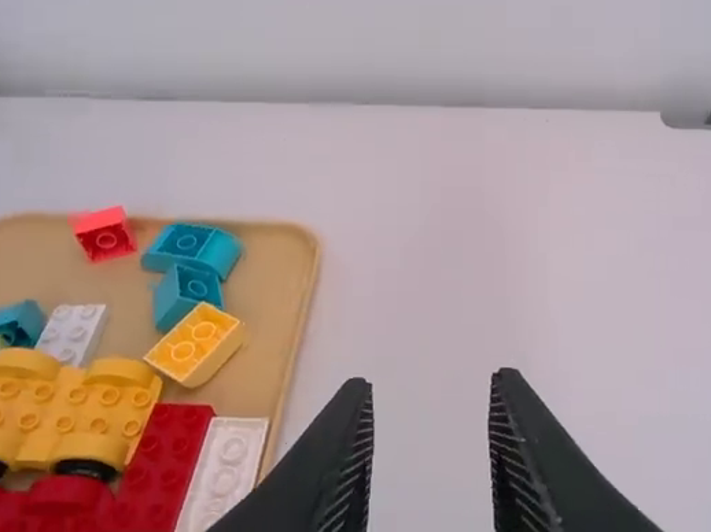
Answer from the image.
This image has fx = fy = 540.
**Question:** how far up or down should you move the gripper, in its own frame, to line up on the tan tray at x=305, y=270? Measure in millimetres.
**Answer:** down: 138 millimeters

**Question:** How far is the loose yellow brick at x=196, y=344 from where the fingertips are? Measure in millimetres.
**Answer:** 267 millimeters

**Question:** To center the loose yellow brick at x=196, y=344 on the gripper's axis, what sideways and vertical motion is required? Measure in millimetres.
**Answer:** left: 139 millimeters / down: 140 millimeters

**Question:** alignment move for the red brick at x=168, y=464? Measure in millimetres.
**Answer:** left: 133 millimeters / down: 162 millimeters

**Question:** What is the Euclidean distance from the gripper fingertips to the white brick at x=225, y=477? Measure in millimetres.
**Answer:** 229 millimeters

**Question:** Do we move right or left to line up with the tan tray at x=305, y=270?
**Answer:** left

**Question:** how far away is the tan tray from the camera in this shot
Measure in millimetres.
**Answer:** 387 millimeters

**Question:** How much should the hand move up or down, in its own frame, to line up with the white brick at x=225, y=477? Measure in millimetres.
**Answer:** down: 170 millimeters

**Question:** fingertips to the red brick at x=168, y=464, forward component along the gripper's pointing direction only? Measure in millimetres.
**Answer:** 114 millimeters

